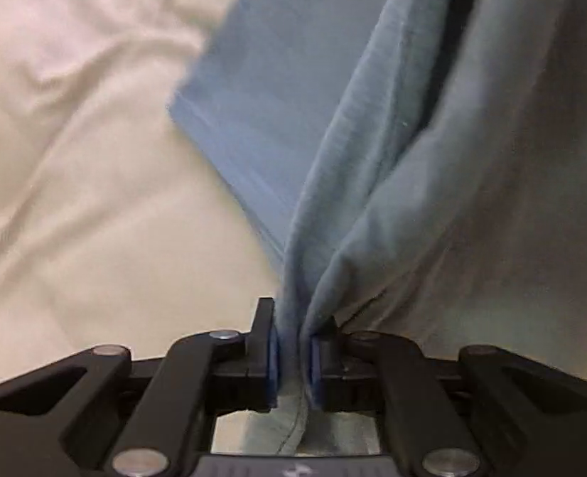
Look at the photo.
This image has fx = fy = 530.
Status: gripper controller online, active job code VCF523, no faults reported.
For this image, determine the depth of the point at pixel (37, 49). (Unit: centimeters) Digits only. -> 39.6
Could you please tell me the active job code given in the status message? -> The code is VCF523.
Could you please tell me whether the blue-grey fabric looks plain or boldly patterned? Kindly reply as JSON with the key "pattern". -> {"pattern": "plain"}
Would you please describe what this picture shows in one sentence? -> A black two-jawed gripper is pinching a fold of blue-grey fabric above a cream-coloured cloth surface.
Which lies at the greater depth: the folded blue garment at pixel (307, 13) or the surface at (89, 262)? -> surface at (89, 262)
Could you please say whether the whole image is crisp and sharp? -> No, the image looks somewhat soft, with blurry areas in the background.
